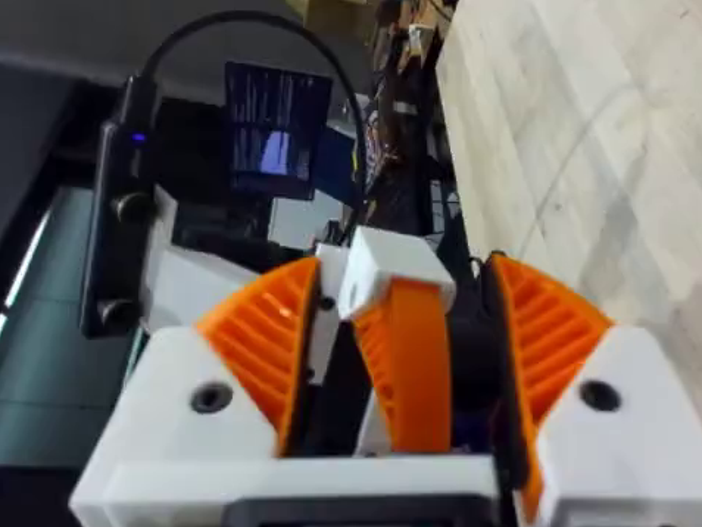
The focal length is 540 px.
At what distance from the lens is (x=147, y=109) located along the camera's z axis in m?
0.25

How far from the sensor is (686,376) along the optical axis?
10.37 inches

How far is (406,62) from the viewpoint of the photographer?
4.605ft

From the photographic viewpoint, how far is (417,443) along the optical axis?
105 millimetres

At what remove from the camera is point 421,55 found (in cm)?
130.4

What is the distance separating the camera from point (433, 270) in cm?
11.7

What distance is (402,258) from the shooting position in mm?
120
